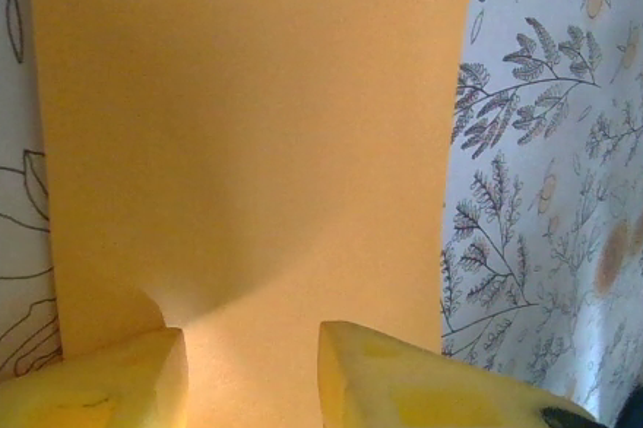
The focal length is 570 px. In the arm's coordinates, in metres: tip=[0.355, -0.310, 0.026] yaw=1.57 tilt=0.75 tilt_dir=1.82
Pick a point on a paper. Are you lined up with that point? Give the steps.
Paper: pixel (250, 70)
Spot straight below the gripper: (221, 332)
Error right in the picture ~ 0.007 m
Error up in the picture ~ 0.046 m
Picture right, in the arm's axes = (cos(yaw), sin(yaw)) = (cos(1.57), sin(1.57)) = (0.001, 1.000)
Picture up, in the arm's axes = (-sin(yaw), cos(yaw)) = (-1.000, 0.001)
Move = error right * picture right + error up * picture up = 0.007 * (0.001, 1.000) + 0.046 * (-1.000, 0.001) = (-0.046, 0.007) m
Target = tip + move = (0.355, -0.310) + (-0.046, 0.007) = (0.309, -0.303) m
Distance to move = sqrt((-0.046)**2 + 0.007**2) = 0.047 m
Lined up (within 0.02 m)? 0.047 >= 0.02, so no
